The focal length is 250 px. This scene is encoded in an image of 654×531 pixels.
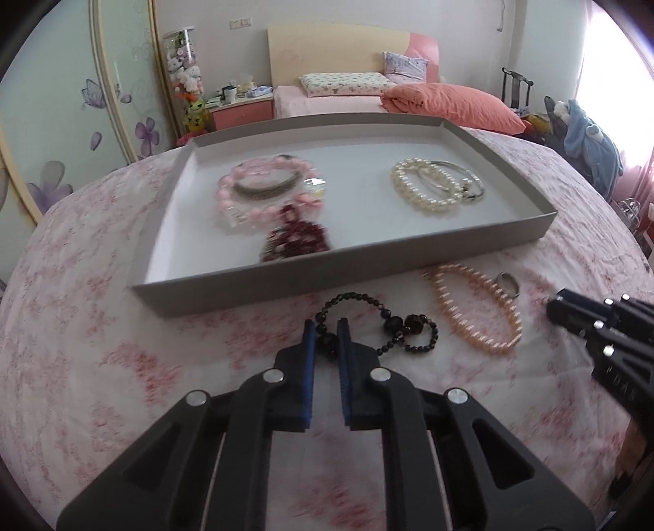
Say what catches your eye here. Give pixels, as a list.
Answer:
- black bead bracelet [380,323]

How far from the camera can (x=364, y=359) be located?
0.294 feet

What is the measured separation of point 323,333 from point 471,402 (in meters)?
0.080

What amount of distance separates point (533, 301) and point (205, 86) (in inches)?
90.78

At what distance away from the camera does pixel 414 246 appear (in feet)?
0.426

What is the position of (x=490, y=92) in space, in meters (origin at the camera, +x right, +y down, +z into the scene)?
(1.907, -2.020, 1.902)

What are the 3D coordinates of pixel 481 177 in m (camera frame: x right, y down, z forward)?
(0.177, -0.101, 0.233)

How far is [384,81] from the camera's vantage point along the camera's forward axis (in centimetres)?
143.8

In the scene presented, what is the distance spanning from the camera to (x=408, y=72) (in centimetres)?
155.1

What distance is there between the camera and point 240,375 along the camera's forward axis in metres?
0.115

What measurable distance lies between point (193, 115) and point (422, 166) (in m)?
2.003

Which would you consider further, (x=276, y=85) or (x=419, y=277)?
(x=276, y=85)

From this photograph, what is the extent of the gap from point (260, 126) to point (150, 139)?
1.674 m

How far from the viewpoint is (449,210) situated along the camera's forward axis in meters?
0.193

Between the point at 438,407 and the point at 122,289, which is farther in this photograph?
the point at 122,289

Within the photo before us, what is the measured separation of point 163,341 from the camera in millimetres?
124

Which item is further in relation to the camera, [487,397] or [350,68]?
[350,68]

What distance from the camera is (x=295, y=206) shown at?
177 millimetres
